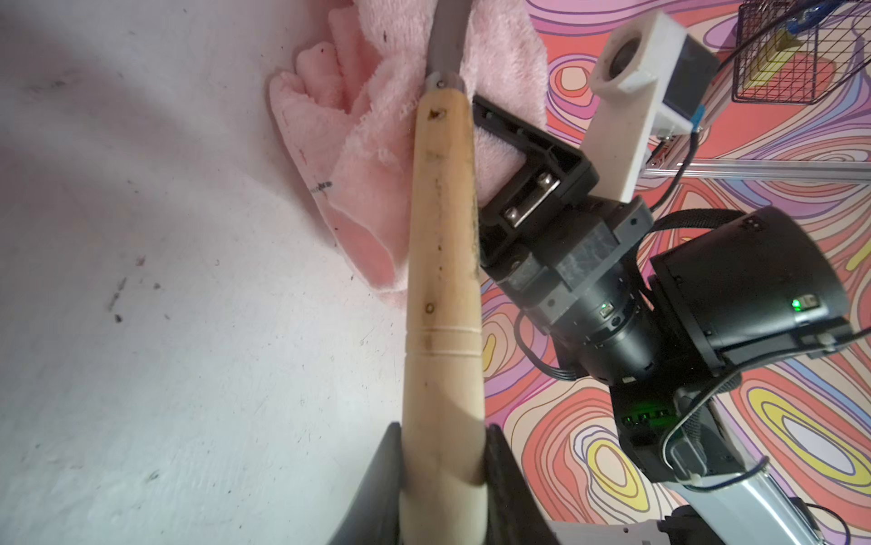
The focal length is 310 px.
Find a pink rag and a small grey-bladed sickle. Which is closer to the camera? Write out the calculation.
Pink rag: at (343, 106), depth ≈ 14.7 cm
Small grey-bladed sickle: at (452, 29), depth ≈ 11.4 cm
Depths: 11.4 < 14.7
Closer: small grey-bladed sickle
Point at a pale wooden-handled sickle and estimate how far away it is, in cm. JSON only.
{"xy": [442, 496], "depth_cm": 6.5}
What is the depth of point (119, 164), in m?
0.09
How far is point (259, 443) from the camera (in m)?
0.15
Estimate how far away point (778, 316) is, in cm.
14.7
